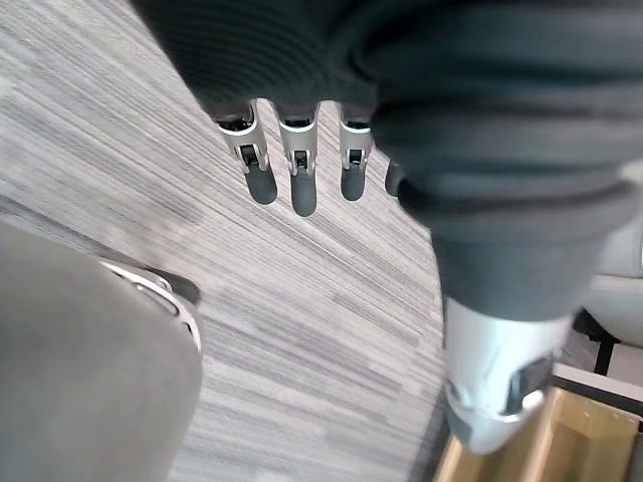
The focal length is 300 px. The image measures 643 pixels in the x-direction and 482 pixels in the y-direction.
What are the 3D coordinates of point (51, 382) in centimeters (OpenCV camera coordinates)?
(-13.8, 6.6, 15.1)

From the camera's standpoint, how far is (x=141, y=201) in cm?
50.2

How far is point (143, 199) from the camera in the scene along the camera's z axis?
1.651 ft

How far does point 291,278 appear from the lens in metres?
0.653

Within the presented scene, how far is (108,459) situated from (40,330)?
80 mm

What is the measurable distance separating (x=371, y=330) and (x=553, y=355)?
0.712 meters

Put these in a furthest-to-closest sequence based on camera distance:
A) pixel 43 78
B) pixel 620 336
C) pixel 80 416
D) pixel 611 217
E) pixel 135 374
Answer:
pixel 620 336 → pixel 43 78 → pixel 135 374 → pixel 80 416 → pixel 611 217

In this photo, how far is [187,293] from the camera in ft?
1.788

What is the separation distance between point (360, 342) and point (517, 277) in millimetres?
719

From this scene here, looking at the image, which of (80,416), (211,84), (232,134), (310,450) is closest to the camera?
(211,84)

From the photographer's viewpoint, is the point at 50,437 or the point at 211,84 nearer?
the point at 211,84

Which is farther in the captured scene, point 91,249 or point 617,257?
point 617,257

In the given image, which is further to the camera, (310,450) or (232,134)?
(310,450)

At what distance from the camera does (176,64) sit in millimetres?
73

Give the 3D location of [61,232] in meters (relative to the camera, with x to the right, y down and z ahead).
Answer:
(-0.396, -0.026, 0.450)

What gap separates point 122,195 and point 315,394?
55.0 centimetres

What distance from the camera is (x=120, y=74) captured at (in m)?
0.483

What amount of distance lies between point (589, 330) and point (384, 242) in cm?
95.6

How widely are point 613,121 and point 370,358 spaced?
78.1 cm

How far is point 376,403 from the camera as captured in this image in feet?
2.558

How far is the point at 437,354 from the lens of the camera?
895 millimetres

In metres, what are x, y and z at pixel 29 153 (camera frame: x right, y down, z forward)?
(-0.425, -0.138, 0.429)

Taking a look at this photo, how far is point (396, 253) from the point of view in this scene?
80.6cm
